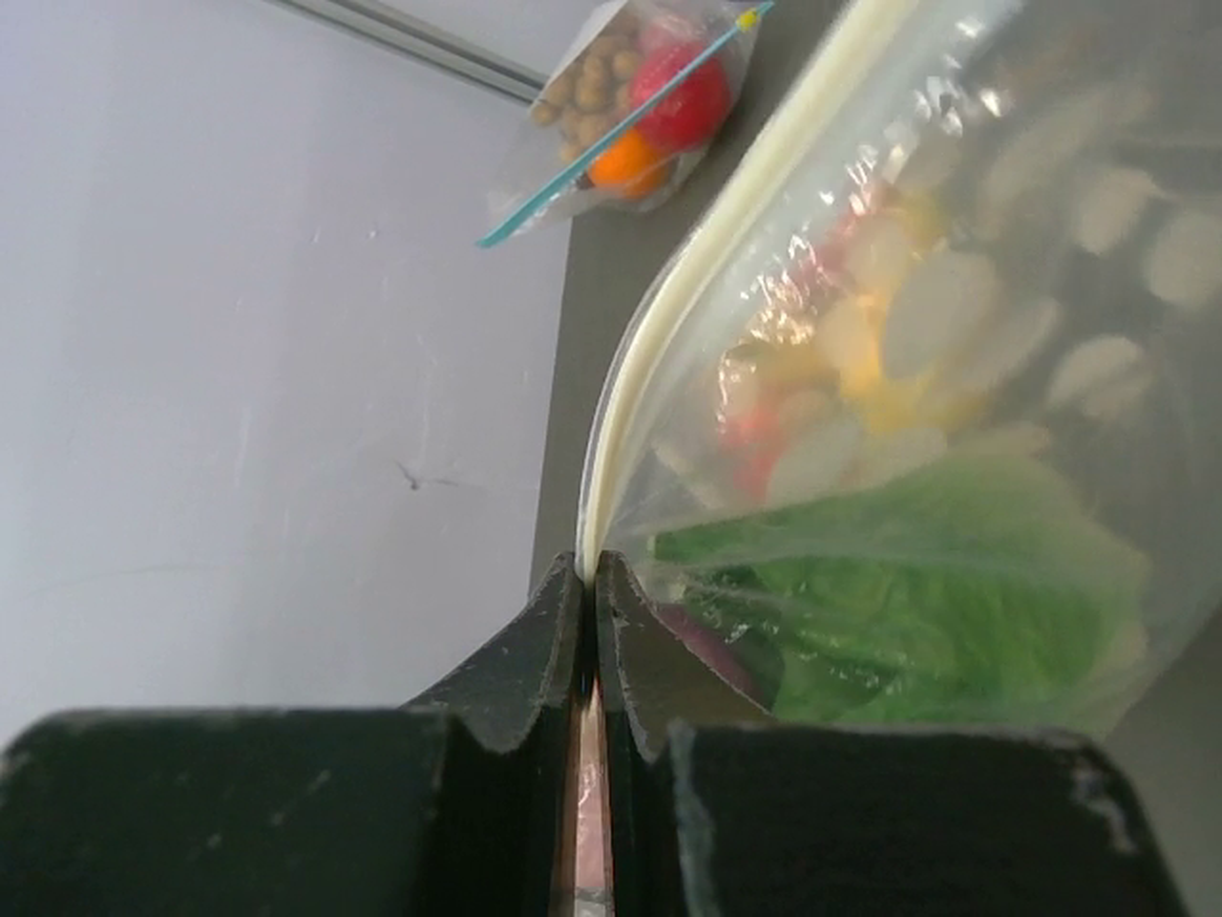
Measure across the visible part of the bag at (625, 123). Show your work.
True size: about 13.7 cm
Endpoints: (552, 79), (694, 165)
Size in the image = sqrt((694 - 552)^2 + (165 - 79)^2) = 166 px
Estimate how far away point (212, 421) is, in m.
0.713
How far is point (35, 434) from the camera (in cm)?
64.5
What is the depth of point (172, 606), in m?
0.691
